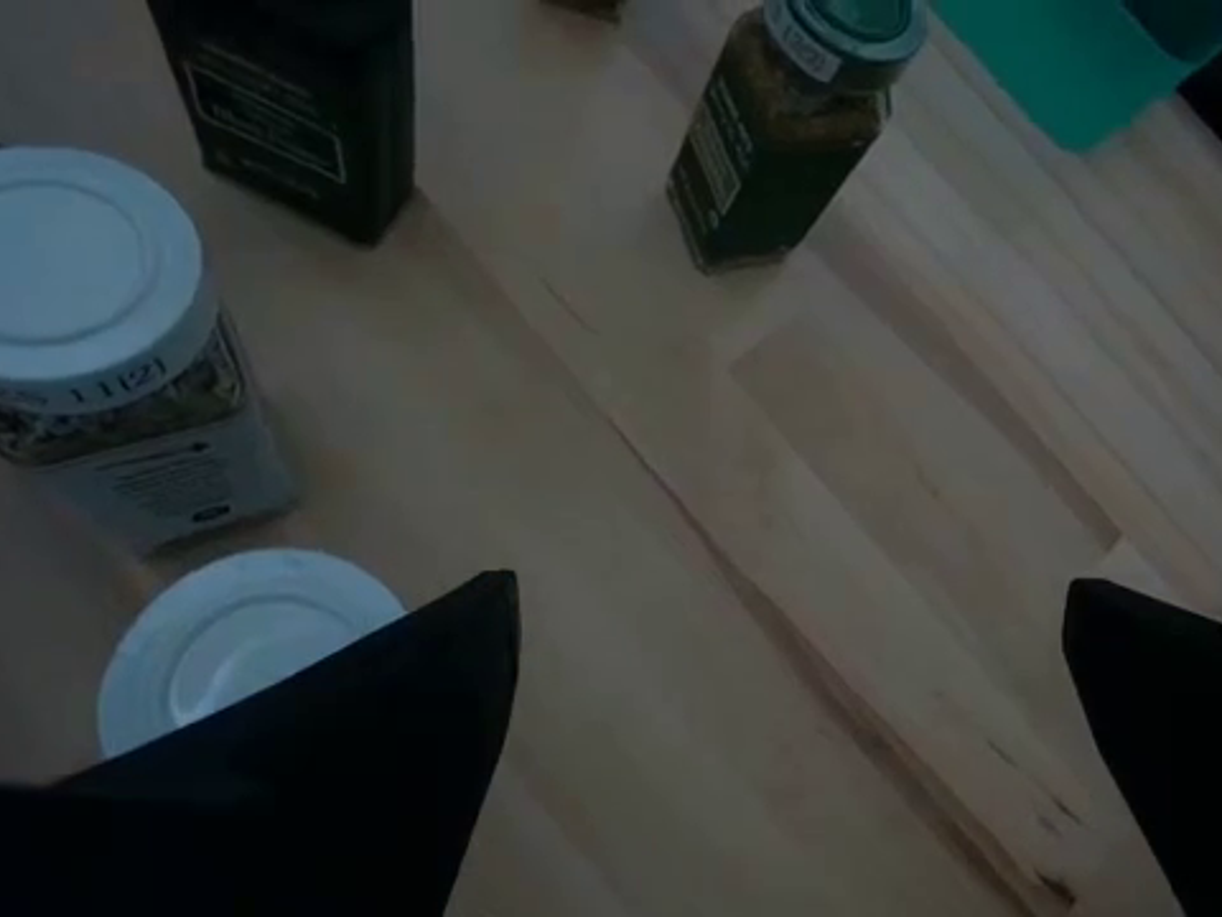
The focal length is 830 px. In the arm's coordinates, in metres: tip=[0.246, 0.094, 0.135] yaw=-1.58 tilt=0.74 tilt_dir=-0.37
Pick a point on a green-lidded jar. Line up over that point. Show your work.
Green-lidded jar: pixel (793, 110)
Spot straight below the gripper: (609, 677)
Offset right in the picture ≈ 0.033 m
Offset up in the picture ≈ 0.154 m
Picture right, in the arm's axes = (cos(yaw), sin(yaw)) = (cos(-1.58), sin(-1.58)) = (-0.009, -1.000)
Picture up, in the arm's axes = (-sin(yaw), cos(yaw)) = (1.000, -0.009)
Move = offset right * picture right + offset up * picture up = 0.033 * (-0.009, -1.000) + 0.154 * (1.000, -0.009) = (0.154, -0.034) m
Target = tip + move = (0.246, 0.094) + (0.154, -0.034) = (0.400, 0.060) m
Distance to move = sqrt(0.154^2 + (-0.034)^2) = 0.158 m
Lined up to begin with (within 0.02 m)? 0.158 >= 0.02, so no
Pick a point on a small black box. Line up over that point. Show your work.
Small black box: pixel (291, 64)
Spot straight below the gripper: (609, 677)
Offset right in the picture ≈ -0.098 m
Offset up in the picture ≈ 0.141 m
Picture right, in the arm's axes = (cos(yaw), sin(yaw)) = (cos(-1.58), sin(-1.58)) = (-0.009, -1.000)
Picture up, in the arm's axes = (-sin(yaw), cos(yaw)) = (1.000, -0.009)
Move = offset right * picture right + offset up * picture up = -0.098 * (-0.009, -1.000) + 0.141 * (1.000, -0.009) = (0.142, 0.097) m
Target = tip + move = (0.246, 0.094) + (0.142, 0.097) = (0.388, 0.191) m
Distance to move = sqrt(0.142^2 + 0.097^2) = 0.172 m
Lined up to begin with (within 0.02 m)? 0.172 >= 0.02, so no
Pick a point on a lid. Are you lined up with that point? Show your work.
Lid: pixel (64, 309)
Spot straight below the gripper: (609, 677)
Offset right in the picture ≈ -0.110 m
Offset up in the picture ≈ 0.049 m
Picture right, in the arm's axes = (cos(yaw), sin(yaw)) = (cos(-1.58), sin(-1.58)) = (-0.009, -1.000)
Picture up, in the arm's axes = (-sin(yaw), cos(yaw)) = (1.000, -0.009)
Move = offset right * picture right + offset up * picture up = -0.110 * (-0.009, -1.000) + 0.049 * (1.000, -0.009) = (0.050, 0.110) m
Target = tip + move = (0.246, 0.094) + (0.050, 0.110) = (0.296, 0.204) m
Distance to move = sqrt(0.050^2 + 0.110^2) = 0.121 m
Lined up (within 0.02 m)? 0.121 >= 0.02, so no
